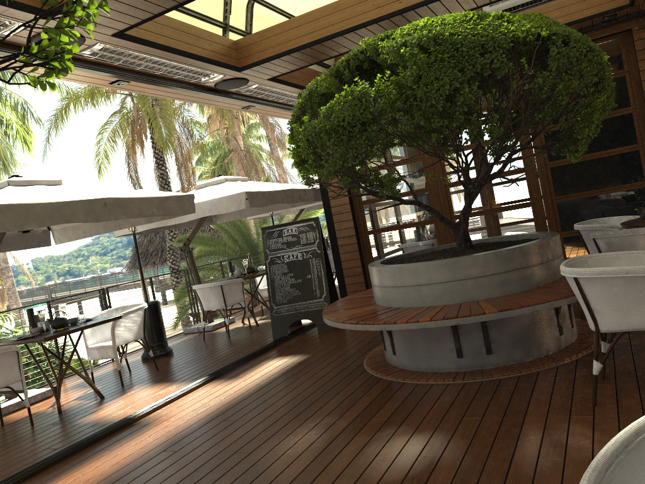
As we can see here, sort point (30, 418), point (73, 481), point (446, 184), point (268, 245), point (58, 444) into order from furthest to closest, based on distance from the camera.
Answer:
point (446, 184) > point (268, 245) > point (30, 418) > point (58, 444) > point (73, 481)

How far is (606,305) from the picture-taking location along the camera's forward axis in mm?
2995

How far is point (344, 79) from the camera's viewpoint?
459 cm

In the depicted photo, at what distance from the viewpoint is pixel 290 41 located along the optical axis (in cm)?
541

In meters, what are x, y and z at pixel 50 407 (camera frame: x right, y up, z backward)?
(-2.70, -1.75, -5.54)

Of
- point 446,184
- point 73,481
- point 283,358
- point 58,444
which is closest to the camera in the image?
point 73,481

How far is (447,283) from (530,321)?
0.66 m

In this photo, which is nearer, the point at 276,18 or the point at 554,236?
the point at 554,236

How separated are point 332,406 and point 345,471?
3.47 feet

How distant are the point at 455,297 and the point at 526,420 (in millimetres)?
1161

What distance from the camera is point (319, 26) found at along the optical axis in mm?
5263

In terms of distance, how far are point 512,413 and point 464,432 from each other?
1.15ft

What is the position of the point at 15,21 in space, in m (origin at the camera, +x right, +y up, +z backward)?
(-2.04, 1.40, -3.71)

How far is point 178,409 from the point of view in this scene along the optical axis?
15.1ft

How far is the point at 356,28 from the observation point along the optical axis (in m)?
5.09

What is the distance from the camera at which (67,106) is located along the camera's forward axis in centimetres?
1416

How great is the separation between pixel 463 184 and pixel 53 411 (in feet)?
14.3

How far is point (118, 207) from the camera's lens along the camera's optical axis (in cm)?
511

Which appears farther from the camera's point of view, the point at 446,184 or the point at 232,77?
the point at 446,184

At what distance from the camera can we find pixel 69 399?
5713 millimetres

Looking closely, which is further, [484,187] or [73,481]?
[484,187]

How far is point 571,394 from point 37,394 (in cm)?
521

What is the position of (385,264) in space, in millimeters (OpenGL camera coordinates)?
(576, -300, -5080)
